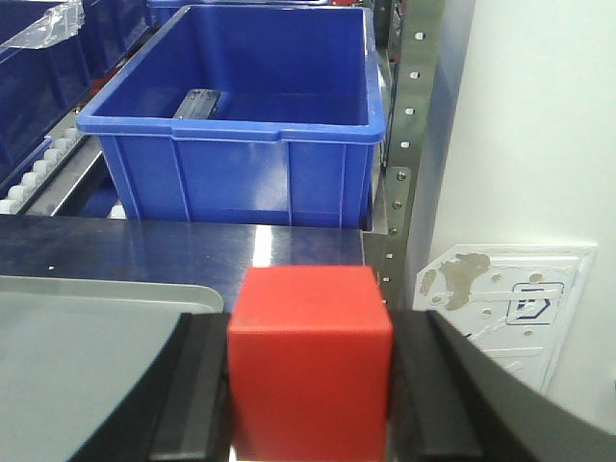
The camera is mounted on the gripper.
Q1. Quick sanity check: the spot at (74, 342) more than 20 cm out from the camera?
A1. Yes

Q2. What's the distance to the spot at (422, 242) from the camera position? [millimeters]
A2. 905 mm

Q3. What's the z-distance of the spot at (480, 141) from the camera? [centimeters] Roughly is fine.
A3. 76 cm

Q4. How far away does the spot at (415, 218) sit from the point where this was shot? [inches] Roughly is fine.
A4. 37 in

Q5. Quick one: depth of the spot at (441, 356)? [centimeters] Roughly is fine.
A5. 9 cm

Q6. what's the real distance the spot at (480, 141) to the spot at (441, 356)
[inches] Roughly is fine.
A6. 28 in

